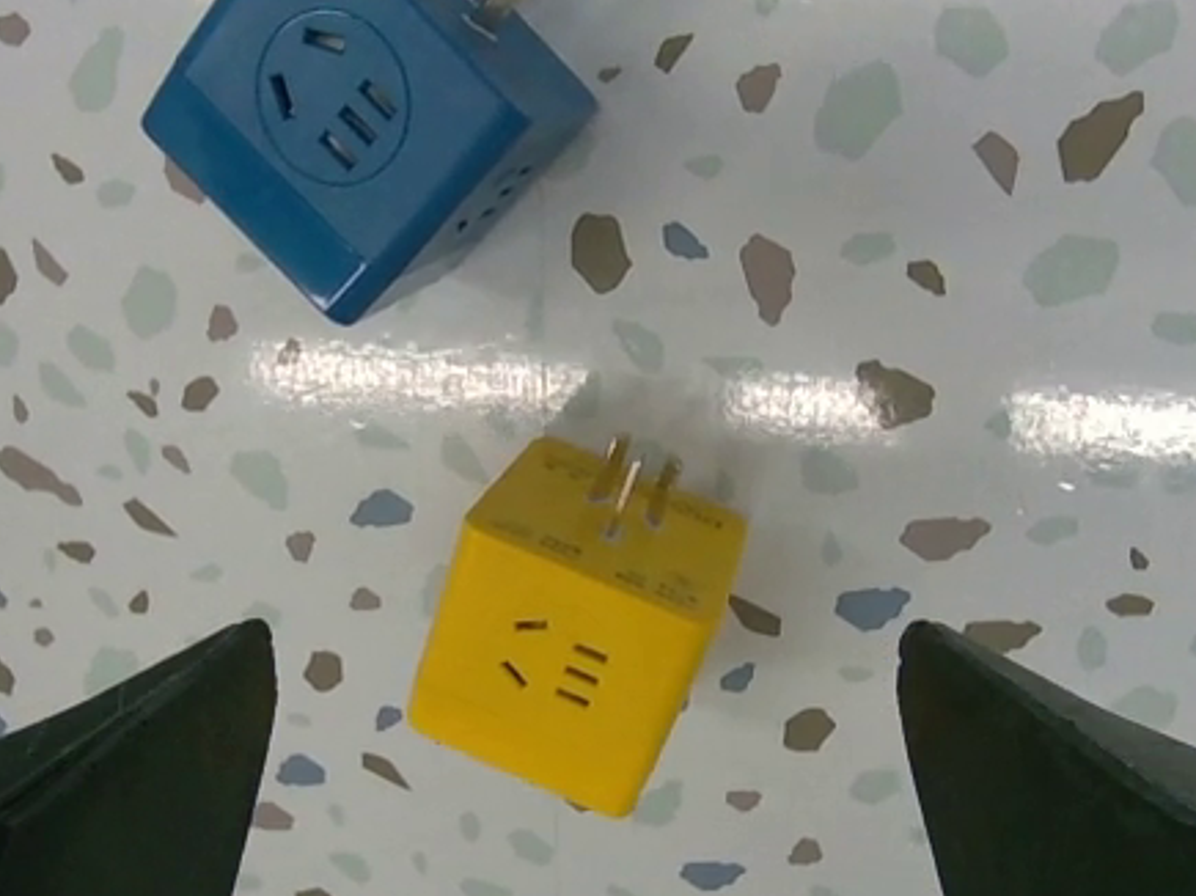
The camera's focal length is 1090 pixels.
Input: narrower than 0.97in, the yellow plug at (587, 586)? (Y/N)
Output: N
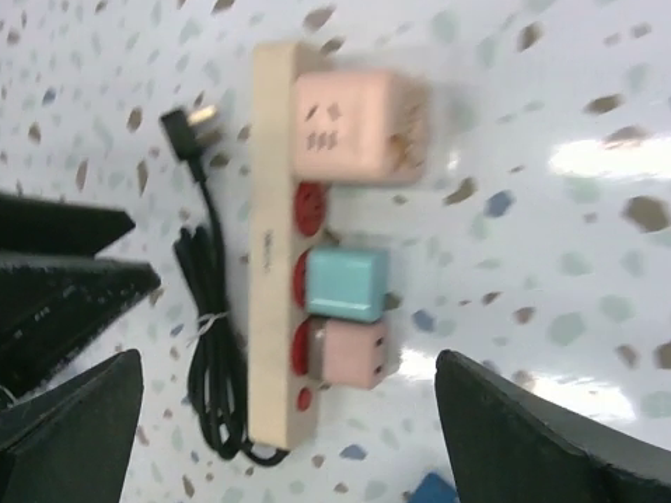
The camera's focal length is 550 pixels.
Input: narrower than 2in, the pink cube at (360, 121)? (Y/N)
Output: N
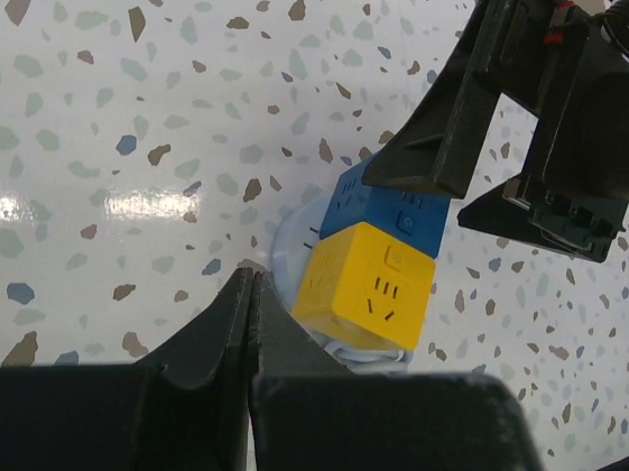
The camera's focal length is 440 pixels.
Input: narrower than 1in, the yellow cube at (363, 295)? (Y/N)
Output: N
